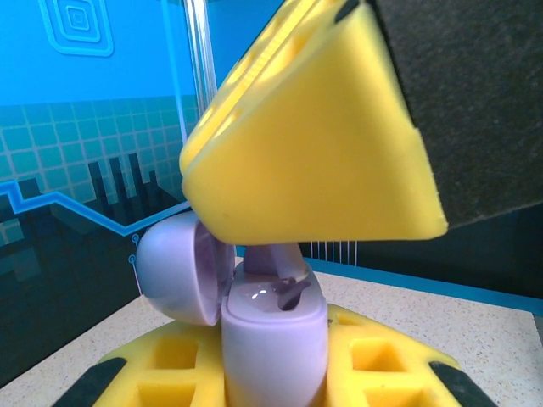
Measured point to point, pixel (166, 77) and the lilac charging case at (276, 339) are 76.7 cm apart.
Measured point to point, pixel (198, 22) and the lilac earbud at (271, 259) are 81.3 cm apart.
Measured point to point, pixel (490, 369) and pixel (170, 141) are 71.1 cm apart.
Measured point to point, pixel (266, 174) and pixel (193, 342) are 4.0 cm apart.
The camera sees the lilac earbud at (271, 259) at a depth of 7.2 cm.
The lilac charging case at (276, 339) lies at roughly 5.3 cm from the camera.
